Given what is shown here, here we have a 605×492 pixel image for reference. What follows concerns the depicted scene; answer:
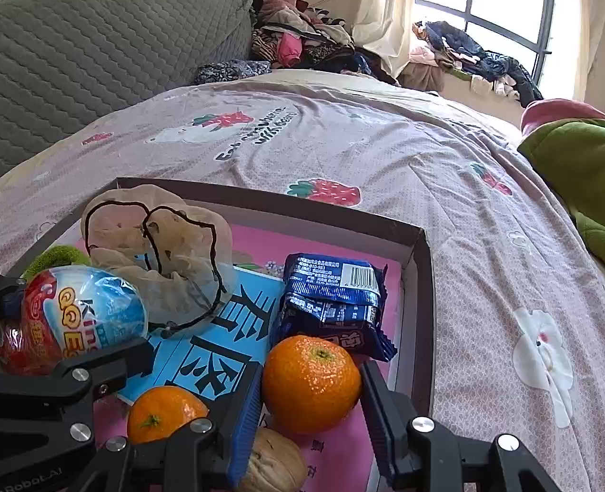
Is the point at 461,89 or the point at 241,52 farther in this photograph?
the point at 461,89

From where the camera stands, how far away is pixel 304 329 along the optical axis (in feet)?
0.464

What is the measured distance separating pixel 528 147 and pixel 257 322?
2.126ft

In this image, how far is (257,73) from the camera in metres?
1.176

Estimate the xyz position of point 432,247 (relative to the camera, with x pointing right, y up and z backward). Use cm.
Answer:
(11.1, 0.1, -23.6)

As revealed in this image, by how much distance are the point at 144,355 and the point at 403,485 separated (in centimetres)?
12.0

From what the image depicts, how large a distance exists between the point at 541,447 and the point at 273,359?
16.2 centimetres

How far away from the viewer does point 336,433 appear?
0.372ft

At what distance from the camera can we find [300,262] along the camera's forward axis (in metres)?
0.171

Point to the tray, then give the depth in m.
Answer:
[425,303], 0.153 m

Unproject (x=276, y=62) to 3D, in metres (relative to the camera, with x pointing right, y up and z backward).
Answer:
(-0.154, 1.045, -1.417)

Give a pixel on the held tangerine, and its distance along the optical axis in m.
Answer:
[311, 382], 0.096 m

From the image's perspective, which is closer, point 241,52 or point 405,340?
point 405,340

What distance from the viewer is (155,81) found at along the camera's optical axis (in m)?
0.861

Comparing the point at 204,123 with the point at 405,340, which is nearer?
the point at 405,340

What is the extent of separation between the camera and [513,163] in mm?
421

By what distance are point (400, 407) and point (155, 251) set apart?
158 millimetres

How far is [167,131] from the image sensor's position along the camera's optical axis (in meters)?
0.438

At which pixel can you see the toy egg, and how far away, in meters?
(77, 318), 0.092 meters

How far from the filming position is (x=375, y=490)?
88 millimetres
